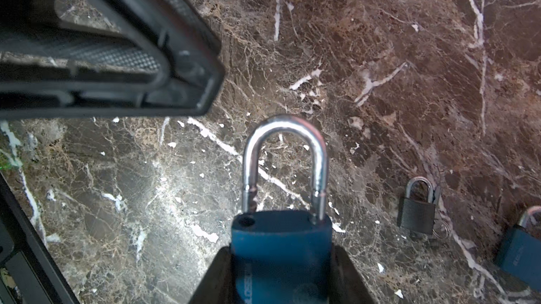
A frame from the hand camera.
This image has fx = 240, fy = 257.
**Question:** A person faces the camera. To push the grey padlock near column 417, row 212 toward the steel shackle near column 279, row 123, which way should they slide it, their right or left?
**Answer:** right

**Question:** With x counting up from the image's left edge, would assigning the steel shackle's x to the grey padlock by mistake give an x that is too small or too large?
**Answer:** too small

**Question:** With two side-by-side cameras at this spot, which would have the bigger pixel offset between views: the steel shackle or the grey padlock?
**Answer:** the steel shackle

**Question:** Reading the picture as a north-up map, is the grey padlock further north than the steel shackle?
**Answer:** no

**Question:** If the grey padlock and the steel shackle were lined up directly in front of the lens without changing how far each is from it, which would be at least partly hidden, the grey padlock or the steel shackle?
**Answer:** the grey padlock

